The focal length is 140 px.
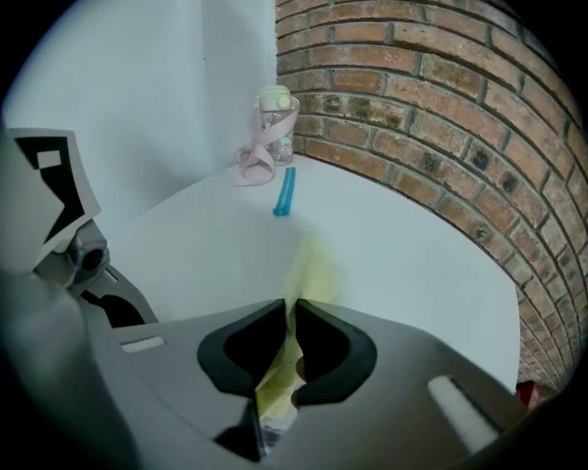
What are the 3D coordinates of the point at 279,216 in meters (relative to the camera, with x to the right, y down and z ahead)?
(-0.020, -0.026, 0.208)

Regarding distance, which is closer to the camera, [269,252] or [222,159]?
[269,252]

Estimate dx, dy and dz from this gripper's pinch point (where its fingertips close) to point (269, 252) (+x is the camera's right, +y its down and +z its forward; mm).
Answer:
(-21, -29, 58)

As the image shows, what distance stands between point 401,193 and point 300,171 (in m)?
0.237

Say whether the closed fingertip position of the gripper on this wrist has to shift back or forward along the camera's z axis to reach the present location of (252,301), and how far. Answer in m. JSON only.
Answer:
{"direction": "forward", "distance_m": 0.020}

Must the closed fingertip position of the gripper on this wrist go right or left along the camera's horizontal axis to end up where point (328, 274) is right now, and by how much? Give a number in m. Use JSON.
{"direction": "right", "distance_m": 0.046}

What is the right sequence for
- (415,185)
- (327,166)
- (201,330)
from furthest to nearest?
1. (327,166)
2. (415,185)
3. (201,330)

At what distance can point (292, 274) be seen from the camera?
14.6cm

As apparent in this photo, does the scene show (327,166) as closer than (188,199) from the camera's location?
No

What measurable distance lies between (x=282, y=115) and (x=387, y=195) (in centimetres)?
28.0

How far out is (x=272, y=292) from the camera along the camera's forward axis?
0.436 ft

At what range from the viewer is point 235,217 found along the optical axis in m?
0.207

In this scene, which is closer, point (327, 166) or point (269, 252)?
point (269, 252)

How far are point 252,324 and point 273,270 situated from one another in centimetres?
8.3

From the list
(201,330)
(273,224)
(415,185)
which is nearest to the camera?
(201,330)

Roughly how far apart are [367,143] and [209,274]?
37.1 centimetres

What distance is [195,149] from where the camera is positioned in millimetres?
274

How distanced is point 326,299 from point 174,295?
0.173 meters

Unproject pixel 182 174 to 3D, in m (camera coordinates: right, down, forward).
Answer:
(-0.288, -0.152, 0.288)

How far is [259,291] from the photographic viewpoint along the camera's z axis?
0.133 metres

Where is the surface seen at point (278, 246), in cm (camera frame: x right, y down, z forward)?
(-1.8, 1.7, 17.0)

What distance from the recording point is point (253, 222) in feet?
0.652

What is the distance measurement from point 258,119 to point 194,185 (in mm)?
216

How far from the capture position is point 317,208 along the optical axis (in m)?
0.219

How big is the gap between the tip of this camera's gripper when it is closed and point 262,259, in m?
0.064

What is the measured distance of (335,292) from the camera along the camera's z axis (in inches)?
5.35

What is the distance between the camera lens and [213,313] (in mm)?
116
